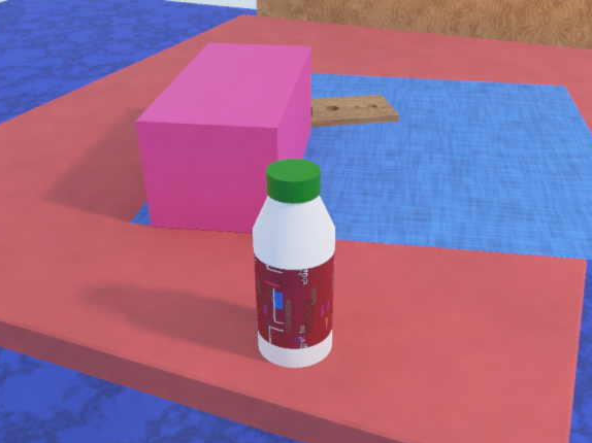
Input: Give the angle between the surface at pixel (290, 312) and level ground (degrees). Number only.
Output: 90
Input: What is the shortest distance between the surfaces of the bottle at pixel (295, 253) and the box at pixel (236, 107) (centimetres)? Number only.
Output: 11.5
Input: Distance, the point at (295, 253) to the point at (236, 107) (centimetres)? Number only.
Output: 21.0
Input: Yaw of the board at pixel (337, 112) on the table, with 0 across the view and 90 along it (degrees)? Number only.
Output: 10
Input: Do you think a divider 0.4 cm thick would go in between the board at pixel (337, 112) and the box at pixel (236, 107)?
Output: Yes
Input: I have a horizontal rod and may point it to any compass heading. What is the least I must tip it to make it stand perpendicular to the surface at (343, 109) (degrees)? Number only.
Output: 89
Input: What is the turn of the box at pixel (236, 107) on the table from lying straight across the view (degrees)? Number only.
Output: 83
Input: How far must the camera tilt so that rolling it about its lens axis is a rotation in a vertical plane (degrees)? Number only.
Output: 29
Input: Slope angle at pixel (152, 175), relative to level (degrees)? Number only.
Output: 90
